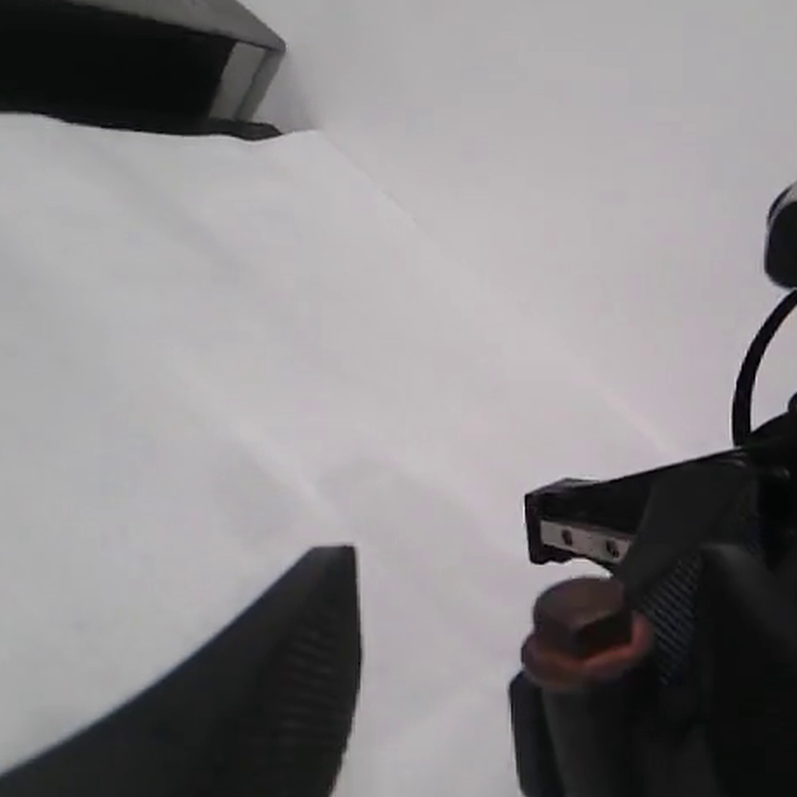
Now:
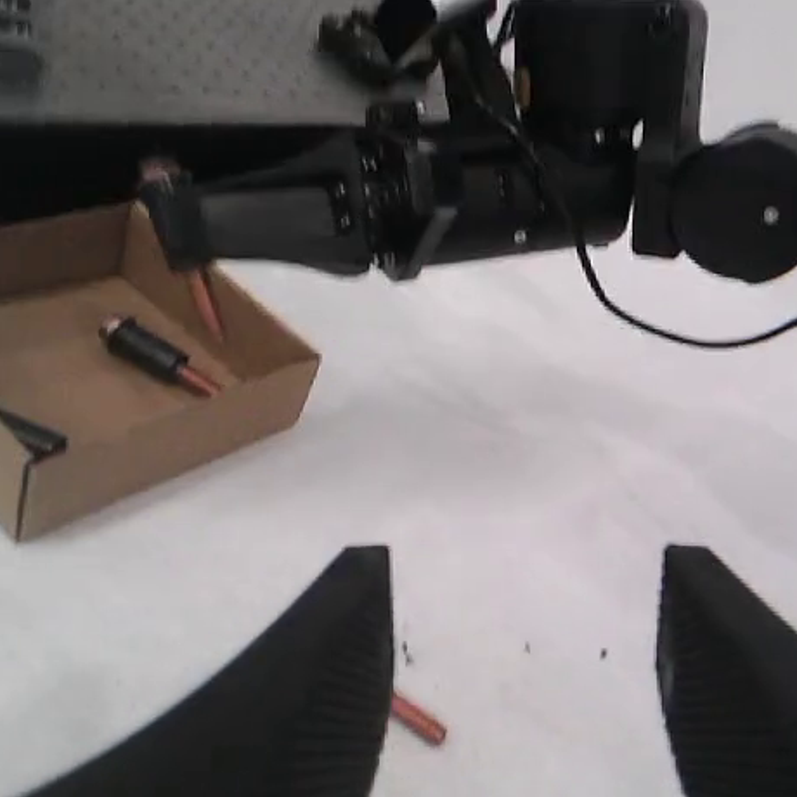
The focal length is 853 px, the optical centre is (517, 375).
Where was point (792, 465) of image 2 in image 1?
[520, 449]
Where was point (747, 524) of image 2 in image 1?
[470, 520]
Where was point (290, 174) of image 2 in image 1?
moved
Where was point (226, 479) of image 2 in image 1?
out of view
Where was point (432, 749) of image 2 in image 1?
out of view
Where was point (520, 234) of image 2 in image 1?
moved
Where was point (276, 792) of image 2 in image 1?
on the gripper
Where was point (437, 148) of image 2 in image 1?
moved
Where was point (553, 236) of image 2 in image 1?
moved
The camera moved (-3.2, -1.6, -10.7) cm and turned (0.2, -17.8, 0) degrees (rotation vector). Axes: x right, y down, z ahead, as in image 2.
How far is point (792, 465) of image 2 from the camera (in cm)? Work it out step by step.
Match in image 1: (520, 449)
Lens distortion: small
With the camera's turn undone = (520, 449) rotated by (-0.2, 17.8, 0) degrees = (794, 456)
Parallax in y = 456 - 465 = -9 px, too small to triangulate
Depth ~ 63.2 cm
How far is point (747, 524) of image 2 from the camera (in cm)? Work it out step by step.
Match in image 1: (470, 520)
Lens distortion: small
With the camera's turn undone = (470, 520) rotated by (-0.2, 17.8, 0) degrees = (740, 528)
Parallax in x = 740 - 747 = -7 px, too small to triangulate
Depth ~ 55.1 cm
